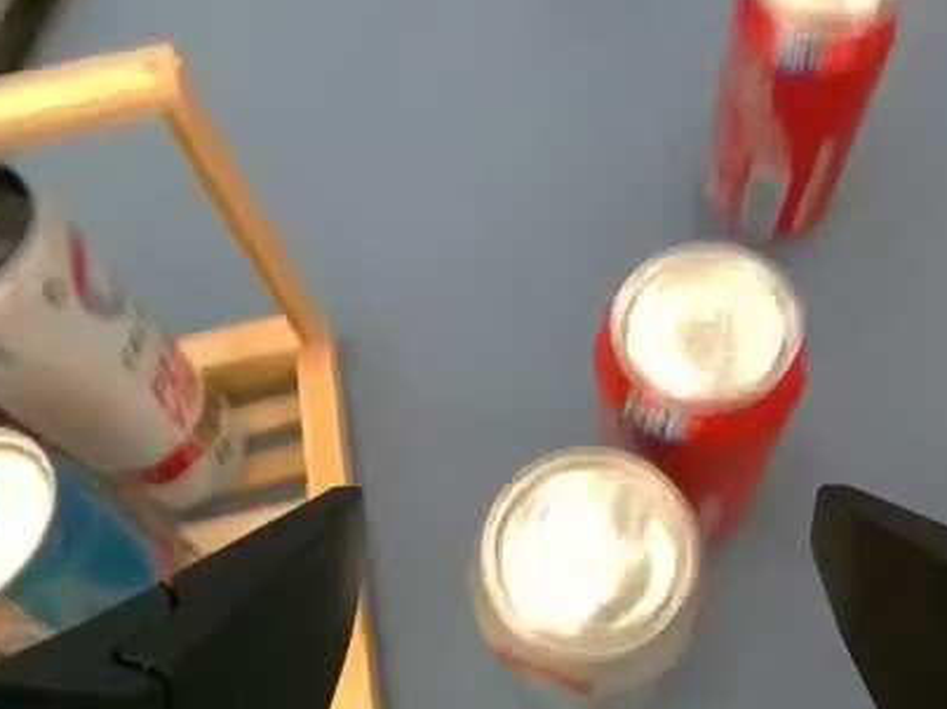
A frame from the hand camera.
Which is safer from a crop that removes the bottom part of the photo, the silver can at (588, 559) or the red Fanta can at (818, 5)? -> the red Fanta can
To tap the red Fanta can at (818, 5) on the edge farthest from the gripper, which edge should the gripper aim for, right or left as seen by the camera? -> right
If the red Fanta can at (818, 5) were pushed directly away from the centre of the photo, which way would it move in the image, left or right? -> right
